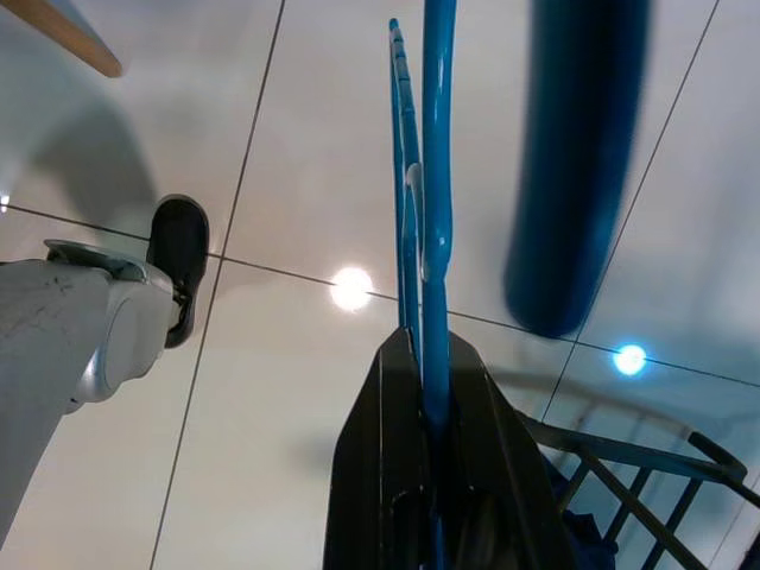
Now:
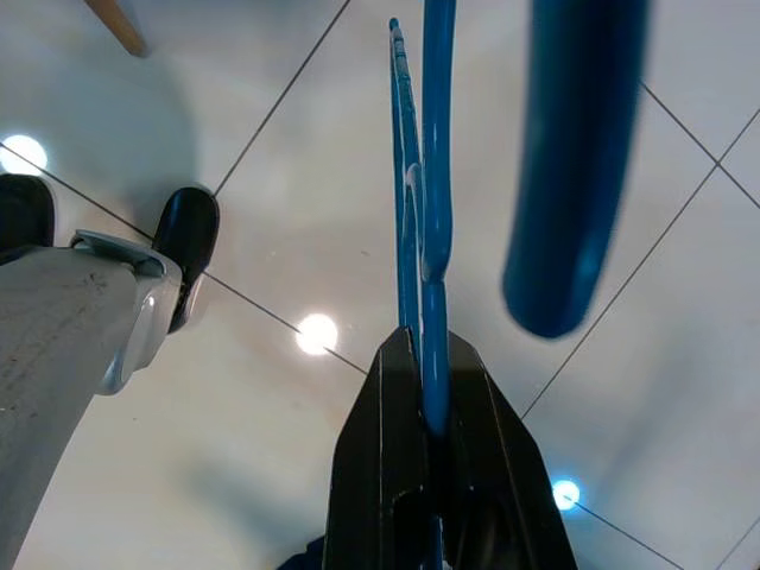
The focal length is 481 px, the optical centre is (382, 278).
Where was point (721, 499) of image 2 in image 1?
out of view
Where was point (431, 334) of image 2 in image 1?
on the gripper
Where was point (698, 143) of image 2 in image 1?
out of view
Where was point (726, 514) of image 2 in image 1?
out of view
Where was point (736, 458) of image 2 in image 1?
out of view
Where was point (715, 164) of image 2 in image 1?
out of view
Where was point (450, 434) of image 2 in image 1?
on the gripper
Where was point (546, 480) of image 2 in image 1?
on the gripper
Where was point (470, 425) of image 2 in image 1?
on the gripper
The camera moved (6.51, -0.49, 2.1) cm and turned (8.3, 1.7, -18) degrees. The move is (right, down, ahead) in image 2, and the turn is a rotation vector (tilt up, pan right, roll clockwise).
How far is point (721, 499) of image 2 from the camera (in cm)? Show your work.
In image 1: out of view, so can't triangulate
Depth by eye ≈ 86.2 cm
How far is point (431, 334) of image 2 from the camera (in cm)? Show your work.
In image 1: it moves with the camera, so can't triangulate
Depth by eye ≈ 7.3 cm
